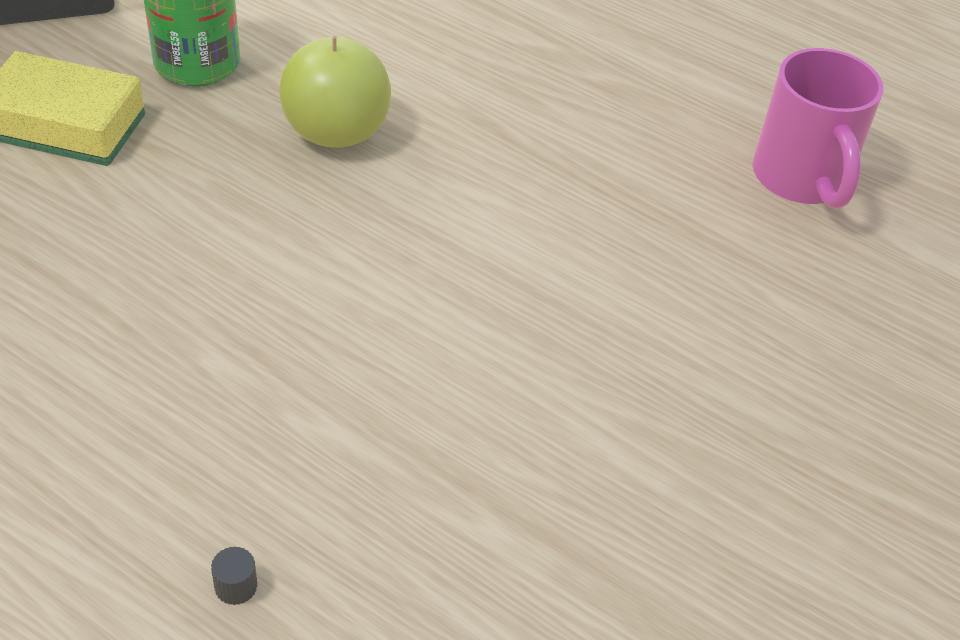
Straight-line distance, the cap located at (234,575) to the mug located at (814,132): 44.9 centimeters.
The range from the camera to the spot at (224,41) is 86.1 centimeters.
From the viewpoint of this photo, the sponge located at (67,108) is 80.8 centimeters away.
